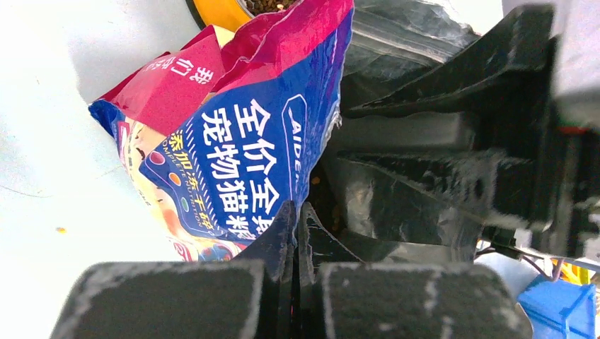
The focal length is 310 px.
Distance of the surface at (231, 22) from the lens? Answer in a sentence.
The distance from the camera to the surface at (231, 22) is 34.8cm.
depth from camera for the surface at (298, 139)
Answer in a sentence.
The surface at (298, 139) has a depth from the camera of 12.3cm.
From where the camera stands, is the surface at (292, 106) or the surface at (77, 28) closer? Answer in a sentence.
The nearer to the camera, of the surface at (292, 106) and the surface at (77, 28), is the surface at (292, 106).
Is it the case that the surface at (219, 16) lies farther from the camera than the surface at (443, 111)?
Yes
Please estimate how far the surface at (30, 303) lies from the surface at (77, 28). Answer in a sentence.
The distance of the surface at (30, 303) from the surface at (77, 28) is about 28.7cm.
